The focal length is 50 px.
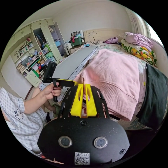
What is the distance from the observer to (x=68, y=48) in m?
2.653

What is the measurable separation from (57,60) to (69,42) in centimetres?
173.5

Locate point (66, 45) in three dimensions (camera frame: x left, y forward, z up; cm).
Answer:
(112.9, 249.0, 263.6)

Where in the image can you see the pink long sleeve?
(113, 73)

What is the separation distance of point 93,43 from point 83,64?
2.203 m

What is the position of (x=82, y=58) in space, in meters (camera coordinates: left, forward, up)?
(0.034, 1.007, 0.612)

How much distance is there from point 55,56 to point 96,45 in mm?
3083

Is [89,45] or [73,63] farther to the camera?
[89,45]

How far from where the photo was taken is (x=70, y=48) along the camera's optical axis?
8.853ft

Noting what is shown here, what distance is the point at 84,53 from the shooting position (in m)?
1.247

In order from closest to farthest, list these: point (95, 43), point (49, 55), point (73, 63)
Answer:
point (73, 63), point (95, 43), point (49, 55)

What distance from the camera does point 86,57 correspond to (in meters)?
0.967

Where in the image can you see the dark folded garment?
[153, 98]

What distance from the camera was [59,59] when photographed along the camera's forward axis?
3523 millimetres

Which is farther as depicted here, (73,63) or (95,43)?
(95,43)

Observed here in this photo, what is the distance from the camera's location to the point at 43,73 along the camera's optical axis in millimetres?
3085

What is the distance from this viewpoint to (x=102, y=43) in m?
1.838

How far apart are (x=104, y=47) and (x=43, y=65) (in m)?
3.692

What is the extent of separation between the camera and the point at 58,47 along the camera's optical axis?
3.187 metres

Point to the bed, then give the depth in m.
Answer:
(105,46), 1.385 m
